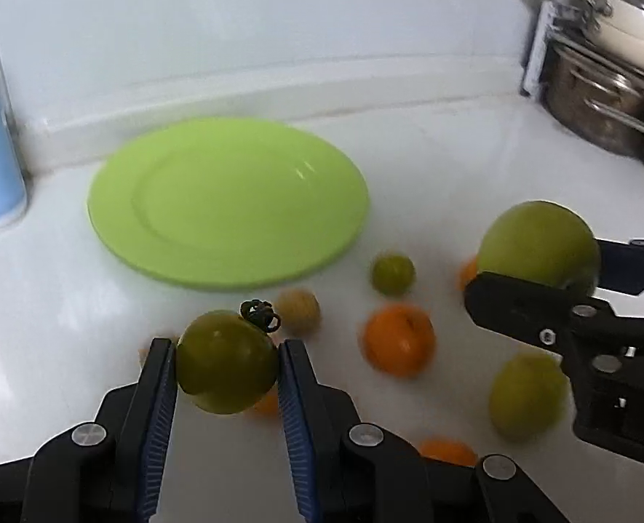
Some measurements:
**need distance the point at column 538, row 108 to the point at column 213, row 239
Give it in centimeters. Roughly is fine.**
59

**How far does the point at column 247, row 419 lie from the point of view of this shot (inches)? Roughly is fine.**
9

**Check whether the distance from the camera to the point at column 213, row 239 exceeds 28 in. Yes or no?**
No

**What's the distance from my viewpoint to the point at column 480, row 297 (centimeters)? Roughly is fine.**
14

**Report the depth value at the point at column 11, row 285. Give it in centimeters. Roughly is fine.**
26

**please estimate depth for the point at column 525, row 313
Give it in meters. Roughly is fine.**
0.13

